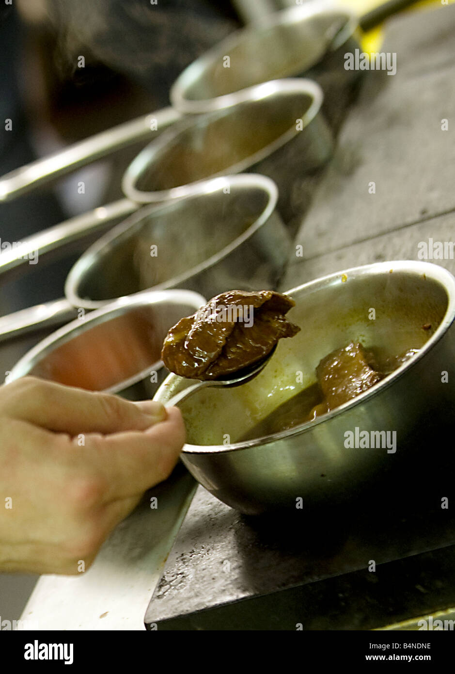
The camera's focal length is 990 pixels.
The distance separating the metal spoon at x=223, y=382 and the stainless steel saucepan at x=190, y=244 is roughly 30.6 centimeters.
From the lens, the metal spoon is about 44.8 centimeters away.
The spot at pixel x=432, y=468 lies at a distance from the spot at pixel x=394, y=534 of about 3.2 centimeters.
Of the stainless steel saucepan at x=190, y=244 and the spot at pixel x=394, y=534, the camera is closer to the spot at pixel x=394, y=534.
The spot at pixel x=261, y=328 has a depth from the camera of 44.2 centimeters.
